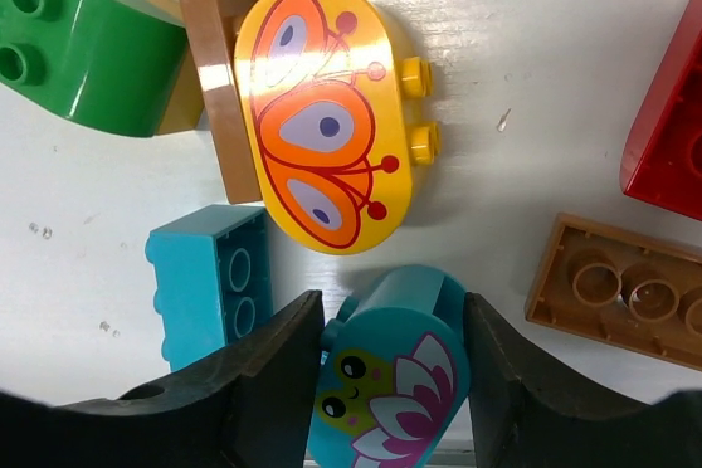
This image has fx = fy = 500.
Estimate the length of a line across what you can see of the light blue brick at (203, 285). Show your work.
Real span ~ 3.4 cm
Opposite edges: (156, 293), (269, 276)
Span in the image = sqrt((269 - 156)**2 + (293 - 276)**2) = 114 px
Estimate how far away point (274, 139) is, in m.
0.117
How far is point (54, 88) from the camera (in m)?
0.115
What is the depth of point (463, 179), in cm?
14.4
